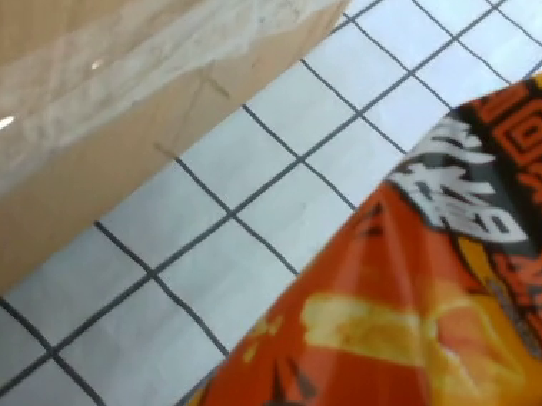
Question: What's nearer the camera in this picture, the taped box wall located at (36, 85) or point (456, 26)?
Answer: taped box wall located at (36, 85)

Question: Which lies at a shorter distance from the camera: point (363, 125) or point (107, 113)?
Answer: point (107, 113)

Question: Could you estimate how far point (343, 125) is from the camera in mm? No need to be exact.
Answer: 389

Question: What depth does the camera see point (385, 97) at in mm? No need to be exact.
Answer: 411

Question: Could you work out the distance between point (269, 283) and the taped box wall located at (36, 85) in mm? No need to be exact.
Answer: 173

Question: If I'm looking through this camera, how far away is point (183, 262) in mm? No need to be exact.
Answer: 309

